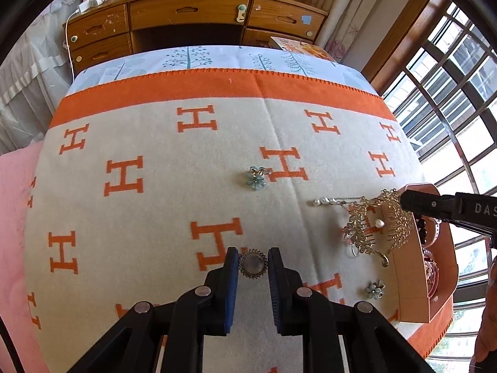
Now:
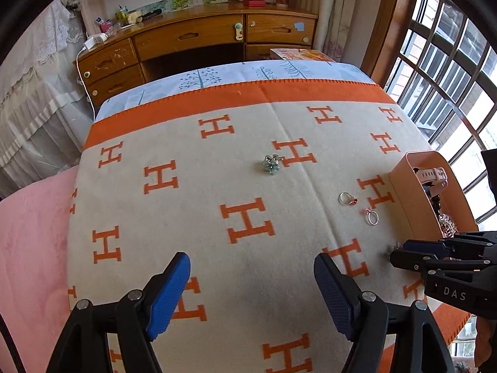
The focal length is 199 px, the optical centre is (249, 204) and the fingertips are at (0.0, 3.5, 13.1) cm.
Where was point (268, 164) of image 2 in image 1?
[252, 177]
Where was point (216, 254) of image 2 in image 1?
[182, 282]
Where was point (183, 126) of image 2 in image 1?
[159, 113]
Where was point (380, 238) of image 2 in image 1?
[362, 274]
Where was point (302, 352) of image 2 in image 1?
out of view
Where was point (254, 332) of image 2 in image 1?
[221, 365]
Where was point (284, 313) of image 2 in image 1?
[254, 348]
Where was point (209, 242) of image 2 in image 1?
[175, 266]
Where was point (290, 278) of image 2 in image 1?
[263, 314]
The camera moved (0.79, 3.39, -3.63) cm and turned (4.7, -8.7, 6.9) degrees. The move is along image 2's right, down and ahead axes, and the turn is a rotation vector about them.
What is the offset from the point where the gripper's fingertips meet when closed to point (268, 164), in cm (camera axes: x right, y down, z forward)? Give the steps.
Match in image 1: (252, 177)
Lens distortion: small
With the camera's turn undone = (252, 177) rotated by (-4.7, 8.7, -6.9) degrees = (280, 191)
Disparity in y = 191 - 164 = 27 px
Pixels from centre = 191 - 204 = -13 px
Depth = (focal length * move down - pixels from centre * move ahead) / disparity = (199 * 3.39 - (-13) * (-3.63)) / 27 = (674.61 - 47.19) / 27 = 627.42 / 27 = 23.2 cm
Right of the camera = (x - centre x) * depth / focal length = (268 - 249) * 23.2 / 199 = 2.2 cm
Down from the camera = (y - centre y) * depth / focal length = (164 - 204) * 23.2 / 199 = -4.7 cm
Offset = (right, down, depth) - fingertips = (2.2, -4.7, 23.2) - (0.0, 3.5, 13.1) = (2.2, -8.2, 10.1) cm
Would closing now pinch that exact spot? no
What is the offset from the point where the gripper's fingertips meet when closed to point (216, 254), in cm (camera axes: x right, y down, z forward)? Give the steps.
Match in image 1: (182, 282)
Lens distortion: too large to triangulate
Depth by eye ~ 19.0 cm
Right of the camera ~ -3.3 cm
Down from the camera ~ 5.0 cm
Offset = (right, down, depth) - fingertips = (-3.3, 5.0, 19.0) - (0.0, 3.5, 13.1) = (-3.3, 1.5, 5.9) cm
Would closing now pinch that exact spot? no
